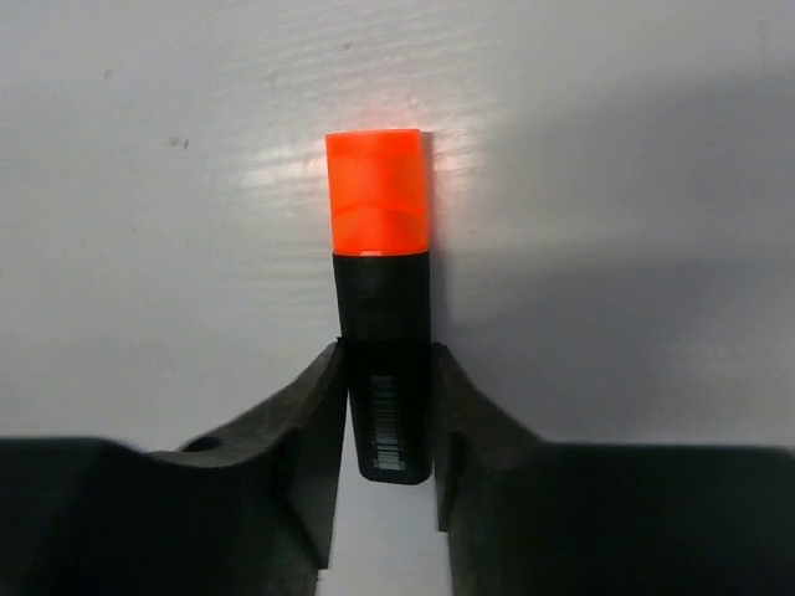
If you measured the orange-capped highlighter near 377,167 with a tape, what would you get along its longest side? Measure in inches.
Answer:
It's about 3.9 in long.
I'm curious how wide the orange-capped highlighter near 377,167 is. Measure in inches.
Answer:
About 1.0 in across.
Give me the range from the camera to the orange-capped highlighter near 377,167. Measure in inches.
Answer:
About 4.7 in.
